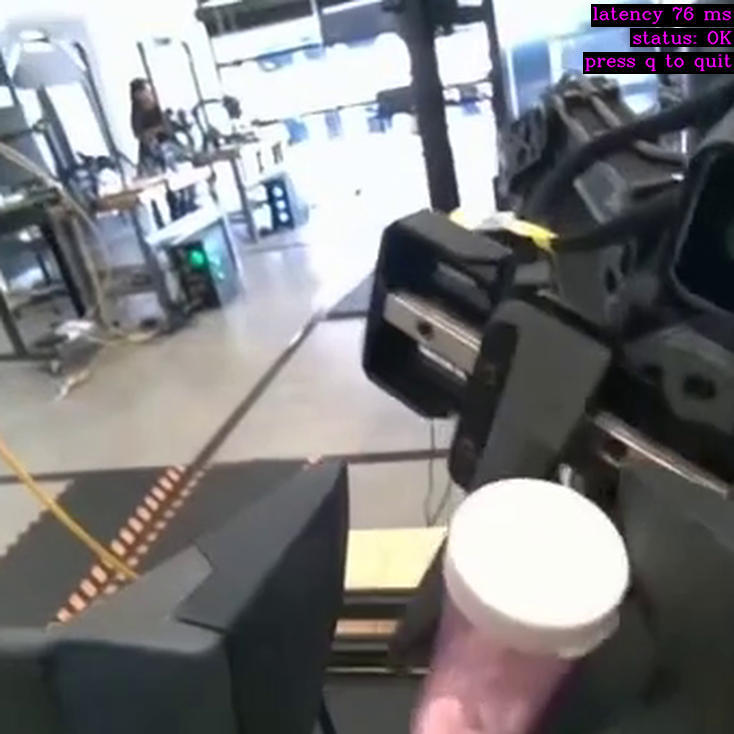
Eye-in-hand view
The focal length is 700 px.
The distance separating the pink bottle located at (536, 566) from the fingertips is 0.6 inches.
